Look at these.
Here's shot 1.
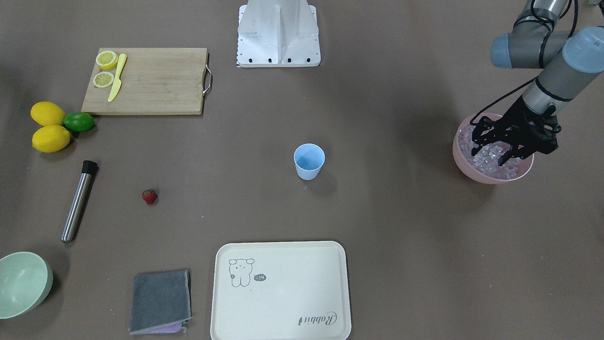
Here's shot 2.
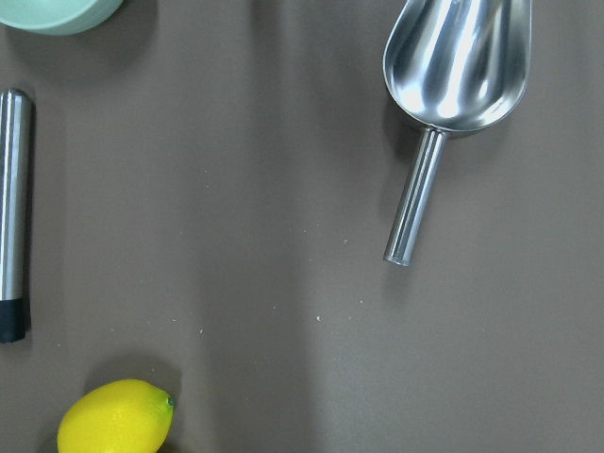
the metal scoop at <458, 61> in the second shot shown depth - 12 inches.
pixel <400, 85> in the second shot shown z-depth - 12 inches.
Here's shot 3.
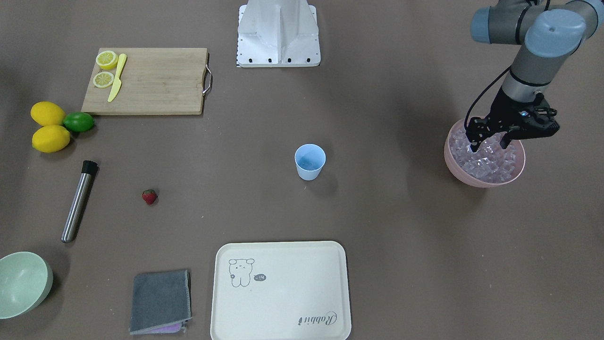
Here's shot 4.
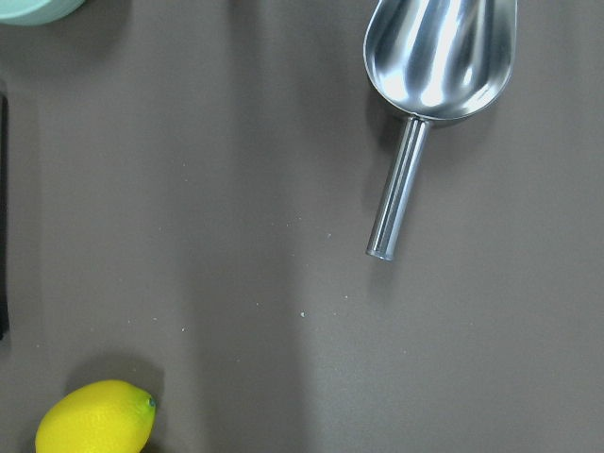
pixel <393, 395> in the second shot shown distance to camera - 14 inches.
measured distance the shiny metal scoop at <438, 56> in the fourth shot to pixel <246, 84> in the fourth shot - 6 inches.
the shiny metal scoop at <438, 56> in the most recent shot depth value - 12 inches.
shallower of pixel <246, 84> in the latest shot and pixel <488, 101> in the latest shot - Pixel <488, 101> in the latest shot.
